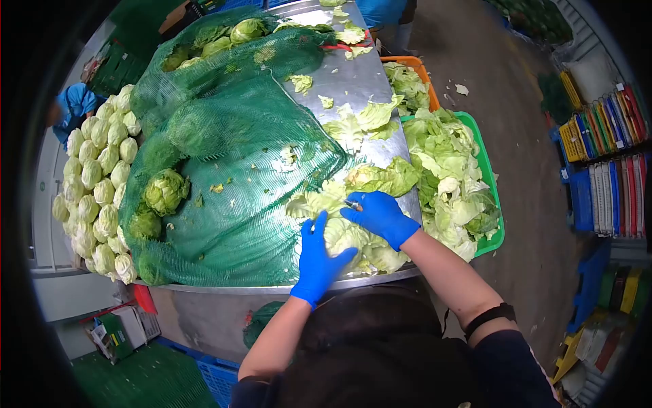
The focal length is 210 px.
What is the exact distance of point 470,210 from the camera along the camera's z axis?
677 mm

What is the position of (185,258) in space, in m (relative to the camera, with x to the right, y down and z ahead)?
(-0.447, 0.149, 0.455)

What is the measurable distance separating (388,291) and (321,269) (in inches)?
6.31

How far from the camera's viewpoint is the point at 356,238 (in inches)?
16.07

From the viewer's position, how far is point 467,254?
0.653 meters

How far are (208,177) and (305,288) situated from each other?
0.462 metres

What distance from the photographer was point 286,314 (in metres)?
0.311

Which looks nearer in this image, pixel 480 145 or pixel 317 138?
pixel 317 138

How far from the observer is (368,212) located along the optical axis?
15.00 inches

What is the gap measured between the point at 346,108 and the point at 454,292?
50.1 cm

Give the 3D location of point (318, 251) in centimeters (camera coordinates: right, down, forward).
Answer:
(-4.6, 8.2, 37.2)

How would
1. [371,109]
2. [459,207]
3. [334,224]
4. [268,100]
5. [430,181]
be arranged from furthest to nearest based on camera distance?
[459,207] → [430,181] → [371,109] → [268,100] → [334,224]

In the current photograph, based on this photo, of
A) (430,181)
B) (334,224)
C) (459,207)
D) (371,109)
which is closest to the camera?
(334,224)

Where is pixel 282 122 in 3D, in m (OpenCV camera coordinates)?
(-0.162, -0.223, 0.510)

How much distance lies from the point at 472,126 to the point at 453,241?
0.551 m

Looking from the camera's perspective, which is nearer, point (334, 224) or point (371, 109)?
point (334, 224)

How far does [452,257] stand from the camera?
0.304 meters

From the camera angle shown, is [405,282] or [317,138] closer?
[405,282]

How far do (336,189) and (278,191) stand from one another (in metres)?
0.160

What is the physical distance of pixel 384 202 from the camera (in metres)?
0.374

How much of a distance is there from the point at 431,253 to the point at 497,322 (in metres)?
0.163

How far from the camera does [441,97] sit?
1.505m

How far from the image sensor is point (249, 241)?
521 millimetres
